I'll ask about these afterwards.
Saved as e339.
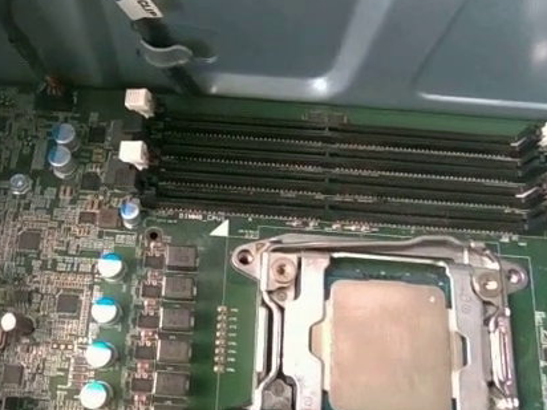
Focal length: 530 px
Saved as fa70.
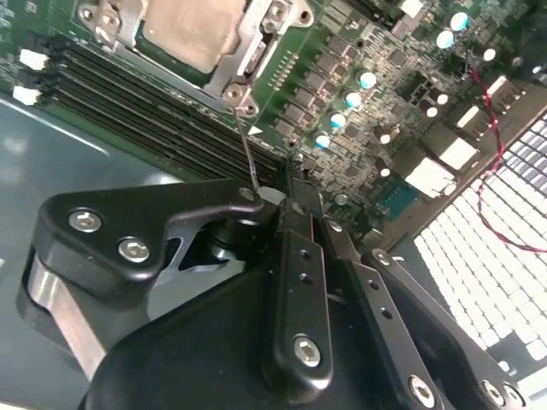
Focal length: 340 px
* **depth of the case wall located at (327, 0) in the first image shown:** 0.163 m.
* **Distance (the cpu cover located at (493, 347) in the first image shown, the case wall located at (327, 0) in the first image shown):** 0.121 m.
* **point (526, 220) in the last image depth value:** 0.145 m.
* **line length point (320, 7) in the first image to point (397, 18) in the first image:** 0.023 m.
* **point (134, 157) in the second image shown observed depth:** 0.211 m.
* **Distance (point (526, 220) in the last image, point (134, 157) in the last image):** 0.210 m.
